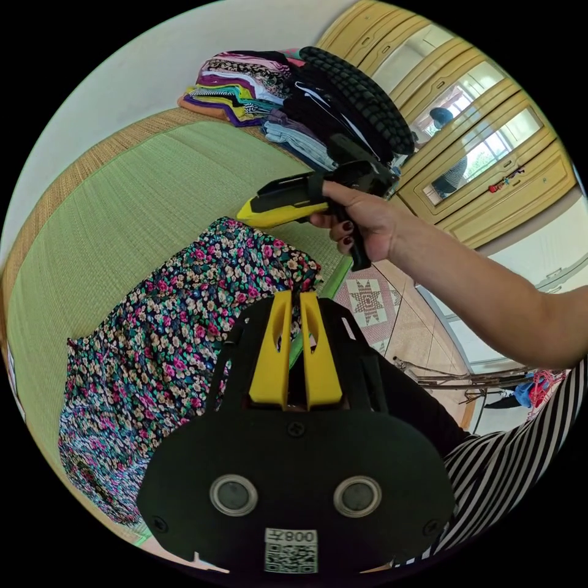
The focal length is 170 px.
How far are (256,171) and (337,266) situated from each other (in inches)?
11.29

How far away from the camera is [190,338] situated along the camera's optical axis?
0.195 m

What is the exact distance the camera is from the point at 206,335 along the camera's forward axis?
0.203 metres

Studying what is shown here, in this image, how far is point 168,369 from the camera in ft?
0.572

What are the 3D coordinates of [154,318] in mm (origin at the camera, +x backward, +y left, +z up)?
(-181, 189, -25)

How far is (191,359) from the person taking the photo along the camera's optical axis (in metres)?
0.188

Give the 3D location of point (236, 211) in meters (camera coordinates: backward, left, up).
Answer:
(-0.282, 0.113, 0.162)

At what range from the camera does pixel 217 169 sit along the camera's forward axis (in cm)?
28.9

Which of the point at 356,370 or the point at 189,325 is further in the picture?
the point at 189,325

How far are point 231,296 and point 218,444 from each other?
8.17 inches

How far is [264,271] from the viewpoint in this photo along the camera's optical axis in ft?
0.830

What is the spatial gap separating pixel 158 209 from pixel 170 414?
1.059 feet

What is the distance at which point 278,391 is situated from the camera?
0.064 metres

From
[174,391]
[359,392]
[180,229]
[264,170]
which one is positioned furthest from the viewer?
[264,170]

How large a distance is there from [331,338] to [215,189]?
35.0cm

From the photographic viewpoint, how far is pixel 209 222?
0.257 metres

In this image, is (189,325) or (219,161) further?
(219,161)

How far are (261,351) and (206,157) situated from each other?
0.453 m

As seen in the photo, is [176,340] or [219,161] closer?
[176,340]

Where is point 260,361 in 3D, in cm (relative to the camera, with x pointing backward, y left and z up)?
(-7.5, 1.7, -2.8)

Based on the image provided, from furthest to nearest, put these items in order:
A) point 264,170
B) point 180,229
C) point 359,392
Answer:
point 264,170 → point 180,229 → point 359,392

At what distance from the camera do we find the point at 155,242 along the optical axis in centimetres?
21.1

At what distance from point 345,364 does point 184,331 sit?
0.683 feet
